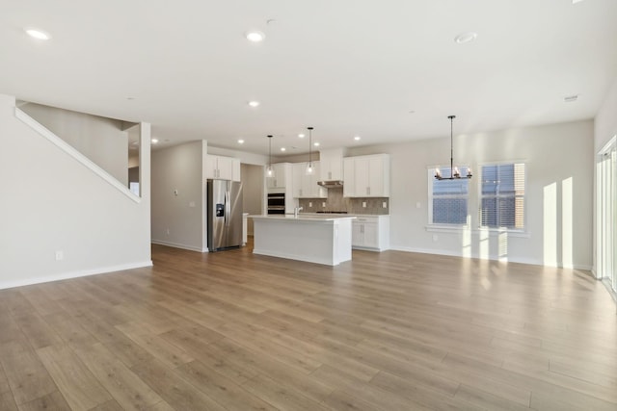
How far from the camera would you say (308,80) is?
12.7 ft

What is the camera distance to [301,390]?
2012 millimetres

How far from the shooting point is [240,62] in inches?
132

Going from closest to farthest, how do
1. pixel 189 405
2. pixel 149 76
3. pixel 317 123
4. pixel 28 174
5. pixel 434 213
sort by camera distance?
1. pixel 189 405
2. pixel 149 76
3. pixel 28 174
4. pixel 317 123
5. pixel 434 213

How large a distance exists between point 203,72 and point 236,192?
4.83 metres

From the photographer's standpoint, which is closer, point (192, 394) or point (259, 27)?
point (192, 394)

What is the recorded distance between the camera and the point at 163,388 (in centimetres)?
203

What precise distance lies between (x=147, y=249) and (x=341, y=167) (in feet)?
17.0

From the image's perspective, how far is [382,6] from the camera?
239cm

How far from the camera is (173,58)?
328 centimetres

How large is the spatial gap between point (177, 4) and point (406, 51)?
2.12 m

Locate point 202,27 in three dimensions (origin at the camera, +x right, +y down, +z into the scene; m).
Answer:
(-0.92, -1.56, 2.69)

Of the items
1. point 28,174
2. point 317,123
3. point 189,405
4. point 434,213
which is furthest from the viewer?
point 434,213

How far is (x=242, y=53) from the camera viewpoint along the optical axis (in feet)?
10.4

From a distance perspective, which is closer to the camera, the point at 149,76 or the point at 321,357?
the point at 321,357

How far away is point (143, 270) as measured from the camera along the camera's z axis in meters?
5.49

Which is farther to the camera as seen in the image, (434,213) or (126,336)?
(434,213)

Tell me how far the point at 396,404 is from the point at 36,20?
13.2 ft

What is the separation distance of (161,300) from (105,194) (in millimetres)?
2748

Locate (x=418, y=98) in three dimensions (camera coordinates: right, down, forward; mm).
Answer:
(1611, -1562, 4504)

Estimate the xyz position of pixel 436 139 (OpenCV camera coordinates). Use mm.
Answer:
(3035, -1580, 7332)

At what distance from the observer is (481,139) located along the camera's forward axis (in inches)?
265

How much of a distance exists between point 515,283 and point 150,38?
5616mm
